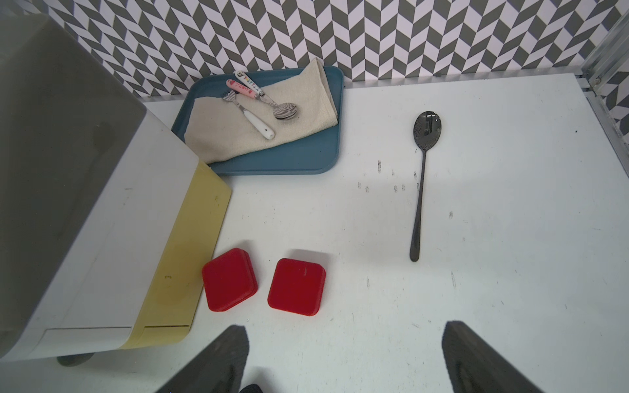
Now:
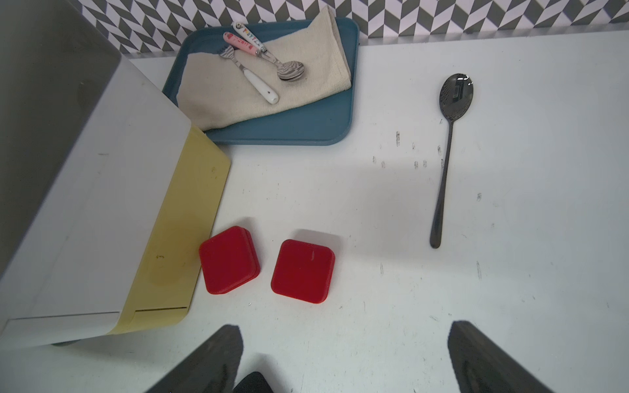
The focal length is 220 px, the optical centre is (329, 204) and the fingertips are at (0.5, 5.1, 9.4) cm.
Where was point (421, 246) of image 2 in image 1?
[402, 260]
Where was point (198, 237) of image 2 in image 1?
[201, 260]
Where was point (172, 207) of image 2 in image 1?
[180, 232]
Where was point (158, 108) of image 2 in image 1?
[171, 149]
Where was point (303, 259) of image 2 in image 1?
[296, 276]
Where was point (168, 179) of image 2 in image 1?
[177, 208]
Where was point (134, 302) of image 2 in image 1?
[144, 319]
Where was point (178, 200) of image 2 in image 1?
[185, 226]
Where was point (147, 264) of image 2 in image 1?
[157, 283]
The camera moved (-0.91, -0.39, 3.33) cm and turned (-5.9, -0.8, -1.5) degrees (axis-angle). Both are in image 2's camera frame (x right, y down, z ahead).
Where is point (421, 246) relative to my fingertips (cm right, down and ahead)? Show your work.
Same point in image 1: (402, 260)
Lens distortion: small
Without the rotation = (402, 260) rotated by (5.9, 0.8, 1.5) degrees = (403, 238)
Shift in x = 403 - 421 = -18 px
Pixels from centre = 403 - 329 = 74 px
Depth = (focal length × move right - pixels from centre × move ahead) / shift = (220 × (-0.91) - 74 × 3.33) / (-18) = (-200.2 - 246.42) / (-18) = -446.62 / (-18) = 24.8 cm
Right of the camera ≈ 10.2 cm
Down from the camera ≈ 4.3 cm
Offset = (right, down, depth) - fingertips = (10.2, 4.3, 24.8) - (0.5, 5.1, 9.4) = (9.7, -0.8, 15.4) cm
Between the fingers? no
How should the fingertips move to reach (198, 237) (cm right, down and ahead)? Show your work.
Same point in image 1: (201, 260)
Lens distortion: small
Without the rotation = (201, 260) rotated by (5.9, 0.8, 1.5) degrees = (206, 233)
Shift in x = 206 - 198 = 8 px, too small to triangulate
Depth by eye ≈ 25.6 cm
Right of the camera ≈ -15.4 cm
Down from the camera ≈ 3.5 cm
Offset = (right, down, depth) - fingertips = (-15.4, 3.5, 25.6) - (0.5, 5.1, 9.4) = (-15.9, -1.6, 16.2) cm
Between the fingers? no
